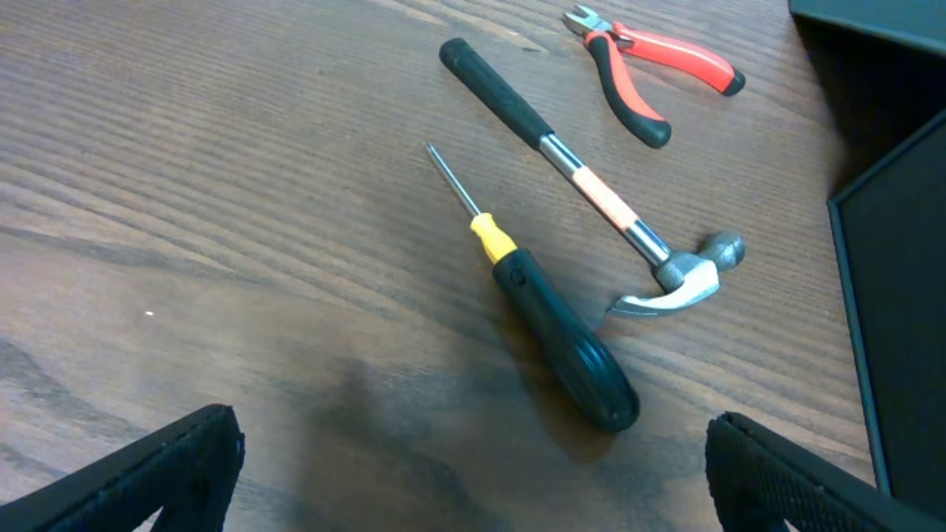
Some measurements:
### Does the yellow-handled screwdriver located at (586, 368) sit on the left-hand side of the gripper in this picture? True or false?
false

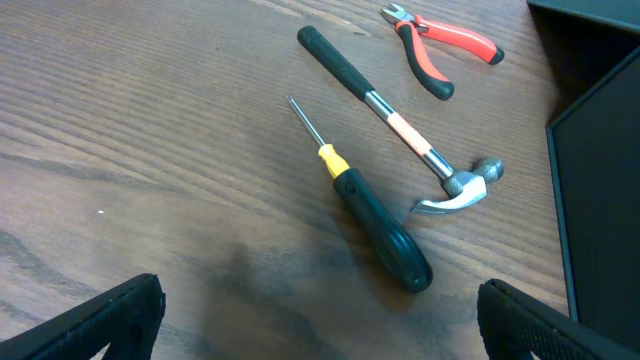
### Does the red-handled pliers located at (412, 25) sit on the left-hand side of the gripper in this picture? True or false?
false

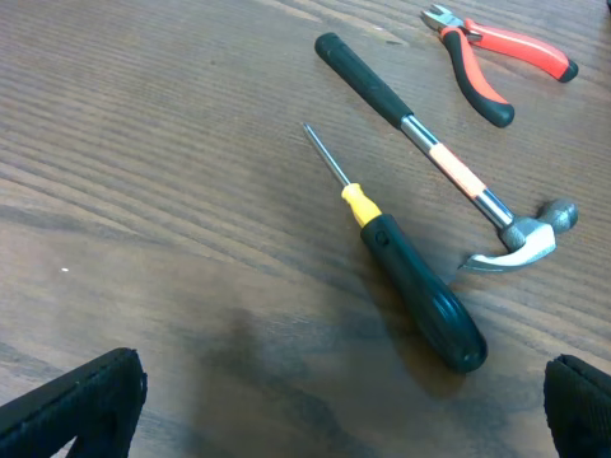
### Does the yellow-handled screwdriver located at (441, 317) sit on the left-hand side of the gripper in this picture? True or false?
false

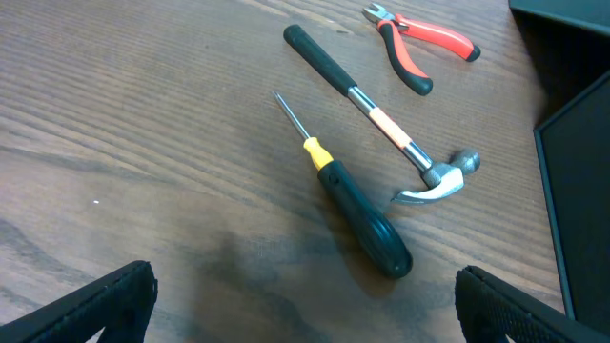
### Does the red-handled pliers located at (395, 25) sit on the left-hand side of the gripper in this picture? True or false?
false

